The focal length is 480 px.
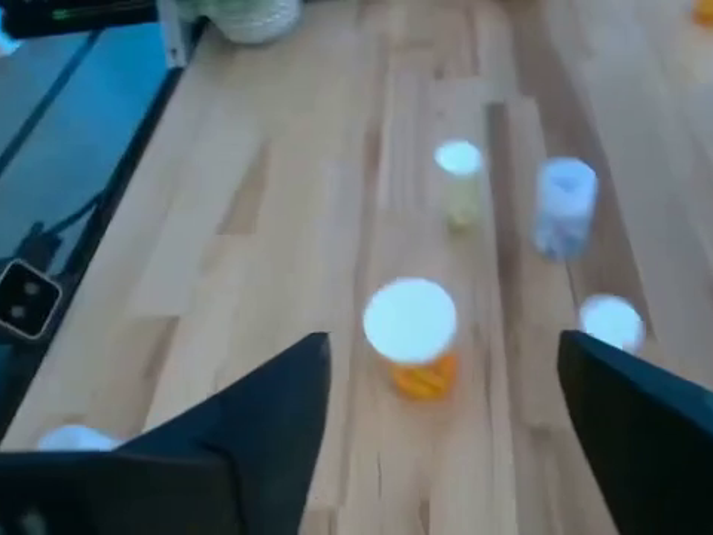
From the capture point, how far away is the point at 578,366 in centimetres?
9.0

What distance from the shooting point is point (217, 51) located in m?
0.55

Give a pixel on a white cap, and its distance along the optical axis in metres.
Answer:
(412, 335), 0.228 metres

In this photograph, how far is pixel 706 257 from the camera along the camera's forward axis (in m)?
0.28

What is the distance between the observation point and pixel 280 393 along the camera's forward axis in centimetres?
7.6

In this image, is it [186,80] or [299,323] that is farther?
[186,80]

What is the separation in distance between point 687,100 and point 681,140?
49 mm

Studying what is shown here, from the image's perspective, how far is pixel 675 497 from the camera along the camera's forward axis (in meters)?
0.06

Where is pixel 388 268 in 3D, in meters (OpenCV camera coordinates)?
(0.023, 0.001, 0.334)

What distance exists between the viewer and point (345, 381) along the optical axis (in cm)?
29.4

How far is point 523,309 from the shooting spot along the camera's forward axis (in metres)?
0.29

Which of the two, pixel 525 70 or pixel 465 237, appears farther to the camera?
pixel 525 70

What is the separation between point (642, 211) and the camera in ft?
1.03

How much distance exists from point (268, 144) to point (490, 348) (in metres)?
0.27

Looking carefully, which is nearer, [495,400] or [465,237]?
[495,400]

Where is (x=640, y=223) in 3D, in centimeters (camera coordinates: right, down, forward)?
(19.4, -3.0, 30.8)

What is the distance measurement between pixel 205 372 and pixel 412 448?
0.472ft

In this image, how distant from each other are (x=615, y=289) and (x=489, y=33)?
309mm
